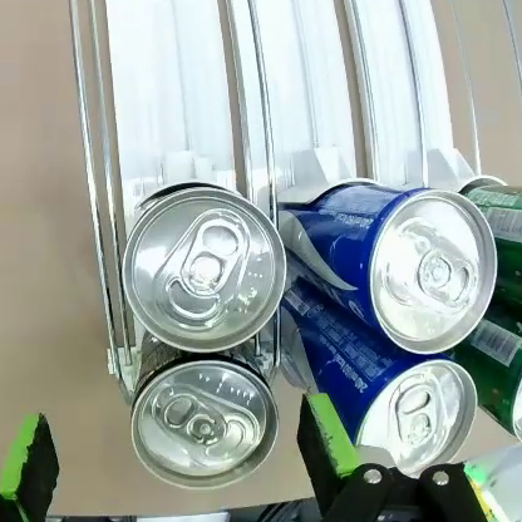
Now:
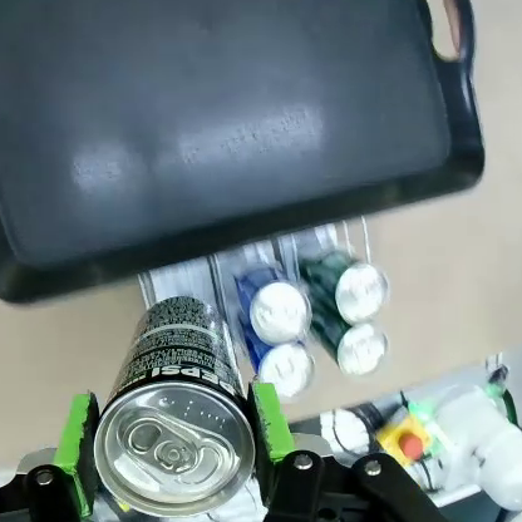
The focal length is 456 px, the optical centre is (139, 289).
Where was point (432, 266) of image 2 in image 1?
out of view
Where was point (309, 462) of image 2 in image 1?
on the gripper
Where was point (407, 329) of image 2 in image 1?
hidden
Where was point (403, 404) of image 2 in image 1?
hidden
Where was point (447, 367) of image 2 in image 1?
out of view
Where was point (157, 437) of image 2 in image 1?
moved
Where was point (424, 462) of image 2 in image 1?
out of view
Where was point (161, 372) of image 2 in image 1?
moved
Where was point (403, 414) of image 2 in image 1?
hidden
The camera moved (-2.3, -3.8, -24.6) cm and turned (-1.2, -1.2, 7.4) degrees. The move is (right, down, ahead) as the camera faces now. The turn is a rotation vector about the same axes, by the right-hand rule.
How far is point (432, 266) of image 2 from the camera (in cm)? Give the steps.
Match in image 1: out of view, so can't triangulate
Estimated depth ≈ 48.8 cm
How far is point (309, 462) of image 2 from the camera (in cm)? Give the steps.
Match in image 1: it moves with the camera, so can't triangulate
Estimated depth ≈ 10.1 cm
